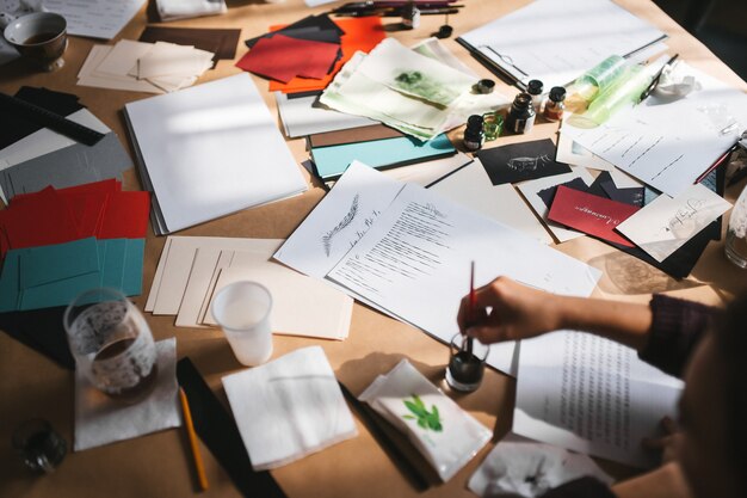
* **the white paper napkin at pixel (289, 407)/the white paper with calligraphy at pixel (673, 220) closer to camera:** The white paper napkin.
* **pixel (462, 423) depth value:** 35.8 inches.
* **pixel (217, 189) or pixel (565, 367) farther away:** Pixel (217, 189).
* **far object the pencil at pixel (193, 441) vs pixel (161, 178):** Pixel (161, 178).
